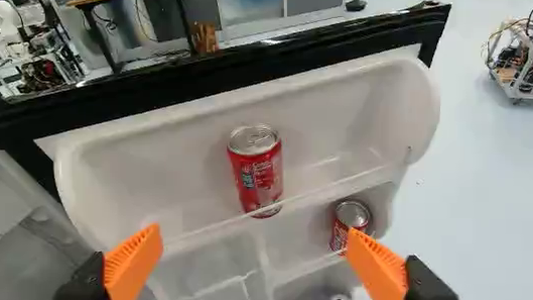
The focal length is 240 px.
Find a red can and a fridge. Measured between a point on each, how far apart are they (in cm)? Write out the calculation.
Red can: at (254, 147), depth ≈ 23.5 cm
Fridge: at (127, 147), depth ≈ 23.1 cm
Offset across the image ≈ 12.1 cm
Depth offset = 23.5 - 23.1 = 0.4 cm
Straight-line distance = sqrt(offset across the image^2 + depth offset^2) = sqrt(12.1^2 + 0.4^2) = 12.1 cm
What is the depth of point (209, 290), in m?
0.357
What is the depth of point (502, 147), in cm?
121.6
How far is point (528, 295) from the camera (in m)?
0.725
